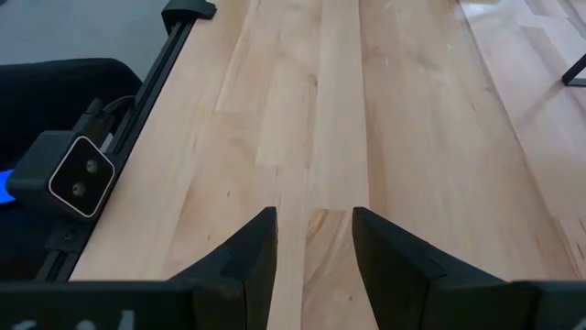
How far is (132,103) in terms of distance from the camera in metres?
0.282

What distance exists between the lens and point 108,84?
0.528 meters

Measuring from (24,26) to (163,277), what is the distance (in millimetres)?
2329

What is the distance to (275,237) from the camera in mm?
90

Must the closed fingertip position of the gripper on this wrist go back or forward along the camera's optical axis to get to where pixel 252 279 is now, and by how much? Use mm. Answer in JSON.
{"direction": "back", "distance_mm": 47}

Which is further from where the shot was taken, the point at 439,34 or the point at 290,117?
the point at 439,34

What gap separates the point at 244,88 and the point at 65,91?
39.8 centimetres

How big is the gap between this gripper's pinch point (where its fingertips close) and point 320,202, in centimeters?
11.9

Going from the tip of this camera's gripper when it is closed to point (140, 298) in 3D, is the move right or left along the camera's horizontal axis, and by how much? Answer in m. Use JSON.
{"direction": "left", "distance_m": 0.028}

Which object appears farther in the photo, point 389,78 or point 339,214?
point 389,78

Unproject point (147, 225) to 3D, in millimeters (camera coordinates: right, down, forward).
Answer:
(-103, 42, 213)

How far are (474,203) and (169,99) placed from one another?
28.1 centimetres

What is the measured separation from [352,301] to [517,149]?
203 mm

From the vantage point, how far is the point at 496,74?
31.9 centimetres

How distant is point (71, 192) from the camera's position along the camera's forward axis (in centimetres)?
18.6

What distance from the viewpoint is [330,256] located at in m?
0.204

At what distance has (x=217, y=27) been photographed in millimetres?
356

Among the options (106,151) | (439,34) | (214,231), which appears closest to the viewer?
(214,231)

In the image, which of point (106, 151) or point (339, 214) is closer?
point (339, 214)

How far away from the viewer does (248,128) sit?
0.877 feet

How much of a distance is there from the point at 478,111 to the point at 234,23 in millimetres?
288

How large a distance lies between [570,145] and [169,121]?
36.3 centimetres

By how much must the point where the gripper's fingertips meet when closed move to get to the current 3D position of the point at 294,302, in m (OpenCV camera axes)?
(-0.008, 0.067, 0.078)

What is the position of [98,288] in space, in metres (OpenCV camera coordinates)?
(-0.022, 0.014, 0.034)

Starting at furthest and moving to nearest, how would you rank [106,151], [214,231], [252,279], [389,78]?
[389,78] > [106,151] > [214,231] > [252,279]

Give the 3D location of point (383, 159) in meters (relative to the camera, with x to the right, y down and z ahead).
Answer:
(0.078, -0.006, 0.251)

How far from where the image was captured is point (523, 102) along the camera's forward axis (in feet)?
0.970
